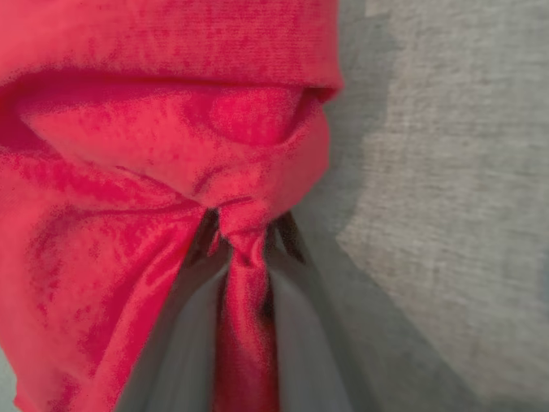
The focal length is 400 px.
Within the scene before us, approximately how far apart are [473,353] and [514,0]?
0.256 ft

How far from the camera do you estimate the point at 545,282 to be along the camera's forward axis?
83 mm

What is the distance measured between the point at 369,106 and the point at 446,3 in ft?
0.101

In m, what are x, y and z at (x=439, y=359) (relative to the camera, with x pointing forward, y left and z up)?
(0.091, -0.035, -0.033)

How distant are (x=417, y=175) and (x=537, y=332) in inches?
1.52

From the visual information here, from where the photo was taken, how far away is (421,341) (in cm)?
9.3

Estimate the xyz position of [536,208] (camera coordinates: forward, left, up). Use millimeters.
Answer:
(85, -52, 0)

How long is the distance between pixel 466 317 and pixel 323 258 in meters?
0.034

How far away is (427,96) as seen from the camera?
9.8 cm

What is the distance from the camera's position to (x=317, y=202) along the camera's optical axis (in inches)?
4.34

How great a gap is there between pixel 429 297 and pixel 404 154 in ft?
0.109

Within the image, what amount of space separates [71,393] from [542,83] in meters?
0.156

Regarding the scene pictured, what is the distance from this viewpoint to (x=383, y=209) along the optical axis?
0.330ft

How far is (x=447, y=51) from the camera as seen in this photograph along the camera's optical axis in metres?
0.097

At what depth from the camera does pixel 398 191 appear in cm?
9.9

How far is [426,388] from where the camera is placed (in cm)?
9.2

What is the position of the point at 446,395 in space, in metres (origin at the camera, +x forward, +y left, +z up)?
(0.090, -0.035, -0.039)

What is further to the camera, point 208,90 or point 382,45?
point 382,45

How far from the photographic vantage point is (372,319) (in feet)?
0.326
